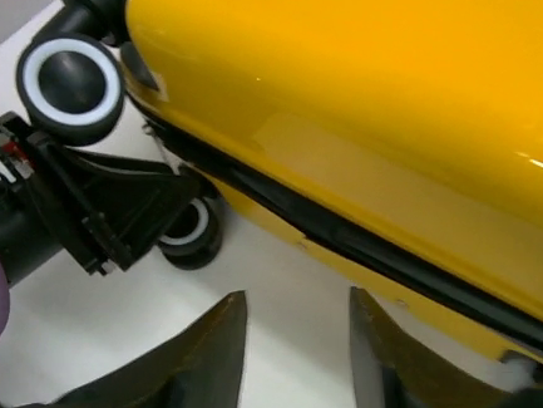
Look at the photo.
> How far apart, point to point, are the point at (253, 344) and the point at (364, 260)?
[1] 16.0 centimetres [2] 9.4 centimetres [3] 5.5 centimetres [4] 3.2 centimetres
1
> So how far away from us is the point at (67, 367) in this picture?
[1] 40.7 centimetres [2] 23.6 centimetres
1
> Which is nearest the camera out of the point at (449, 211) and the point at (253, 344)?
[1] the point at (449, 211) [2] the point at (253, 344)
1
